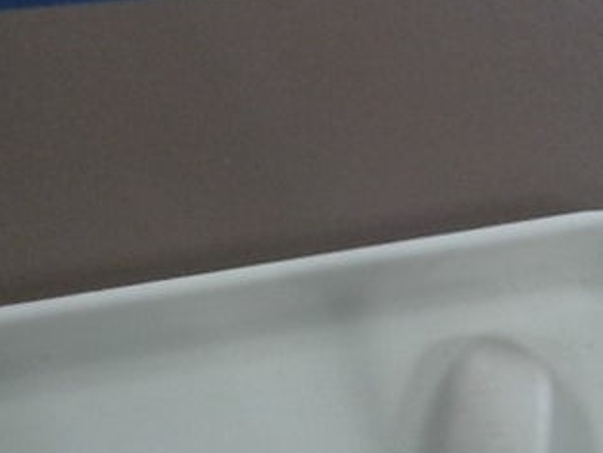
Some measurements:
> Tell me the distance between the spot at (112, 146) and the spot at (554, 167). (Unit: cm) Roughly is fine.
9 centimetres
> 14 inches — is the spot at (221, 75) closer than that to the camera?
Yes
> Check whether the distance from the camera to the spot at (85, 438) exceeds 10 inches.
No
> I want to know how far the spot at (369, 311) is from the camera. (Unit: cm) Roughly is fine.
17 centimetres
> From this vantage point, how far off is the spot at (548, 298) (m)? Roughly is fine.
0.17 metres
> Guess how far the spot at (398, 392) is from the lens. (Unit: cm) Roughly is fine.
16 centimetres
